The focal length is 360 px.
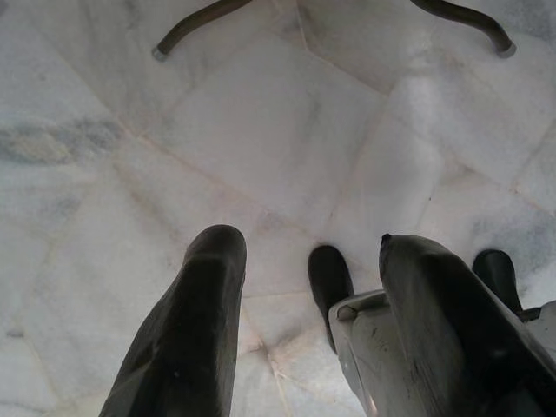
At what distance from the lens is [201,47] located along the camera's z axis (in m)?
0.670

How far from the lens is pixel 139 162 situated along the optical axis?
66.4 cm

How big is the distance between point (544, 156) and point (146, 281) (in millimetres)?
779

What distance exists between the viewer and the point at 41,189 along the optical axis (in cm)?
67.0

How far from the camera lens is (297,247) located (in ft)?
2.120

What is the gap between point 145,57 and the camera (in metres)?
0.673

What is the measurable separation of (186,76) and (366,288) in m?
0.526

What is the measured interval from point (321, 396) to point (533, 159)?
0.588 meters

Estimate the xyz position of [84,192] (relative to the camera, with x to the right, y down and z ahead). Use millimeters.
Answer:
(-376, -31, 667)

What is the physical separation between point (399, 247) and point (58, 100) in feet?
2.554

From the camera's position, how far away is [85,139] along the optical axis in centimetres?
67.0

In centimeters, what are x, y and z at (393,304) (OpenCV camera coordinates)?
(3.1, 2.6, 9.6)

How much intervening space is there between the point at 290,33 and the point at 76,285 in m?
0.632

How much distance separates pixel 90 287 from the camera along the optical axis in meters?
0.660

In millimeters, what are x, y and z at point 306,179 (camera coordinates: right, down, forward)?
(48, -54, 652)

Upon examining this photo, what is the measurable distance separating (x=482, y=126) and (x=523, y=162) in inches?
3.96

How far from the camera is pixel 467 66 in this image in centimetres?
65.4

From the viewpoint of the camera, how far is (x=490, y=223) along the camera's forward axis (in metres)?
0.638
